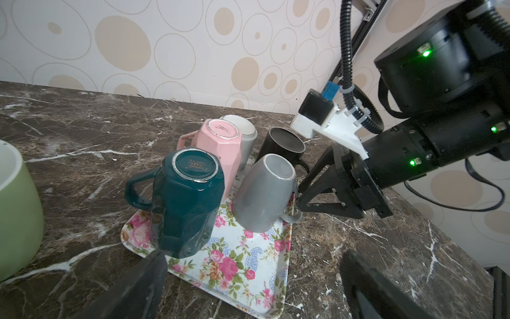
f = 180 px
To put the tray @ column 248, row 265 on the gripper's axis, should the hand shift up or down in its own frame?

down

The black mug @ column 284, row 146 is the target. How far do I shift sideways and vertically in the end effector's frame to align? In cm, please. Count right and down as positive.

(+6.1, +3.8)

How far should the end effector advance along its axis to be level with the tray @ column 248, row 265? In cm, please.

9.8

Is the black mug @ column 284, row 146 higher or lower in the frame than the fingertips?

higher

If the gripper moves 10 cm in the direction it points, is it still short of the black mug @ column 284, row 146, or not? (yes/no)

yes

